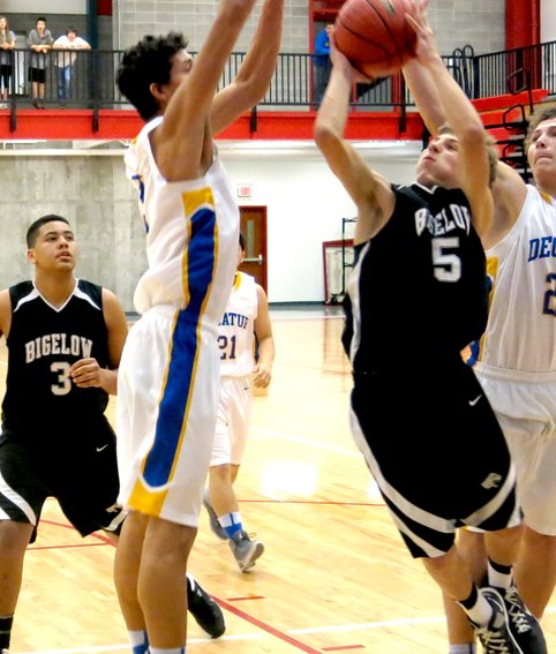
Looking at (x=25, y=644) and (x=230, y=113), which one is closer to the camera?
(x=230, y=113)

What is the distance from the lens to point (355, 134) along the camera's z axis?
25.5m

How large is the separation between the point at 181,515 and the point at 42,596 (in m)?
2.85

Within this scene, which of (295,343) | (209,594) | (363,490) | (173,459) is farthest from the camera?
(295,343)

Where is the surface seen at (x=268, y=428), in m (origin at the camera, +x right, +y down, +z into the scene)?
(-0.08, 0.85, 11.77)

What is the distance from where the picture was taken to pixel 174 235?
3.79m

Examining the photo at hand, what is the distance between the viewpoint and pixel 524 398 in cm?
425

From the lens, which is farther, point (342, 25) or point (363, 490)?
point (363, 490)

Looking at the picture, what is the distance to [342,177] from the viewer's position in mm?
3756

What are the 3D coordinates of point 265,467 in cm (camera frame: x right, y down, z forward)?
(-8, 98, 980)

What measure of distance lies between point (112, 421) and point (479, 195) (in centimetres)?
837

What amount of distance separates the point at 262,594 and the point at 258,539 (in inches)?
46.4

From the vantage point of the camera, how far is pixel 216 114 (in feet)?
13.2

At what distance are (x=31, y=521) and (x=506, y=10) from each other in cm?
2487

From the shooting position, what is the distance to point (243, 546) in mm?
6721

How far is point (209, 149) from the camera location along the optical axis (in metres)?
3.82

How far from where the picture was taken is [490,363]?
14.2 ft

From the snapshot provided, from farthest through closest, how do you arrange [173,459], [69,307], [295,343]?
[295,343] > [69,307] > [173,459]

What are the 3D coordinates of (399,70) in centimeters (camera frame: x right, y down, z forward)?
(36, -75, 414)

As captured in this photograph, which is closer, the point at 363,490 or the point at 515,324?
the point at 515,324

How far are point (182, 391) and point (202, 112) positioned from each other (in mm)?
726

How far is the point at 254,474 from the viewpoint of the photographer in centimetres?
954

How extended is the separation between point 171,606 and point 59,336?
166 centimetres
